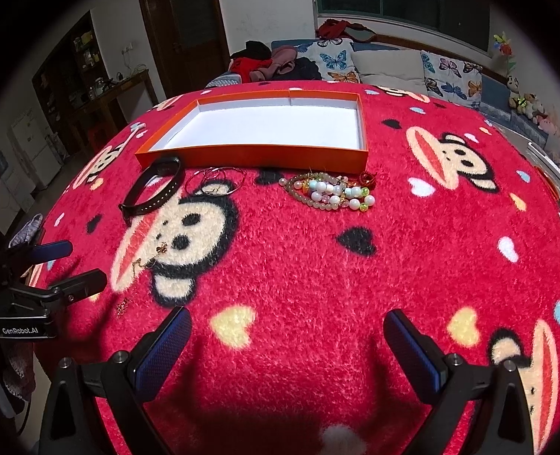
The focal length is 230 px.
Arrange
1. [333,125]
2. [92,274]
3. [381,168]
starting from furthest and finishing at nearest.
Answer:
[333,125] → [381,168] → [92,274]

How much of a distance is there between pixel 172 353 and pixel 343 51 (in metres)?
1.93

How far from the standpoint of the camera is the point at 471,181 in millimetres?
207

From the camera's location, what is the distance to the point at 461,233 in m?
0.16

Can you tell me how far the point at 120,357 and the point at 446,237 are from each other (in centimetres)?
23.7

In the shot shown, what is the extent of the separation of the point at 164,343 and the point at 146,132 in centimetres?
48.5

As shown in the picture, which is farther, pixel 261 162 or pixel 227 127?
pixel 227 127

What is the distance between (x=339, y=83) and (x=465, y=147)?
32.6cm

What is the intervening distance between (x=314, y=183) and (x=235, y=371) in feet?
0.54

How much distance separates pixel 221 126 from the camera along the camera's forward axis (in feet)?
1.09

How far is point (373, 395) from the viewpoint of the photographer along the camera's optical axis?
0.10 metres

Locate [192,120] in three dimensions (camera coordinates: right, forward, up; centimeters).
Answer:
(-16.6, 37.6, 20.4)

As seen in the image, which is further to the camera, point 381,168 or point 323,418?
point 381,168

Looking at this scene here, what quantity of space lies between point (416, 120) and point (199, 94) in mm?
541

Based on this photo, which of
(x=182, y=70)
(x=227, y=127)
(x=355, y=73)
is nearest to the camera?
(x=227, y=127)

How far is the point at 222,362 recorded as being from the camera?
0.12 meters

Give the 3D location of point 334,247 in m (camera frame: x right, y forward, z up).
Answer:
(0.041, 0.171, -0.015)

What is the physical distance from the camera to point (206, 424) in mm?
96

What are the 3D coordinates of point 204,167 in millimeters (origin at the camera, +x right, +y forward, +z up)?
(-93, 265, 75)

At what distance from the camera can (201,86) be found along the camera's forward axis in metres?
2.04

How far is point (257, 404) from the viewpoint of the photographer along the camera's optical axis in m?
0.10

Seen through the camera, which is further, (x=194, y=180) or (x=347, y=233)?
(x=194, y=180)

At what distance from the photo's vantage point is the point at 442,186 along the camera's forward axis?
0.677 ft
